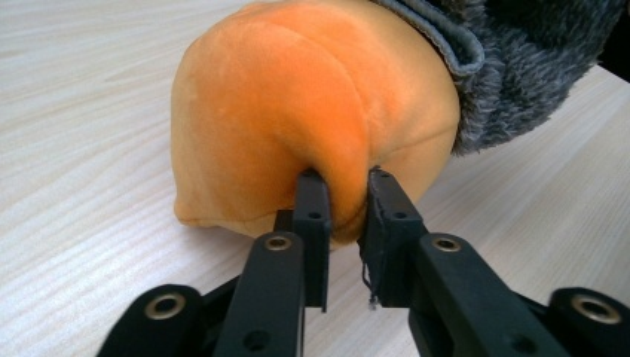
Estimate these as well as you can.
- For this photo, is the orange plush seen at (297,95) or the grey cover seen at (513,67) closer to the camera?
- The orange plush.
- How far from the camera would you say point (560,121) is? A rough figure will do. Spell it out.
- Twenty-seven centimetres.
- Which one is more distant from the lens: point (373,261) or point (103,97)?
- Point (103,97).
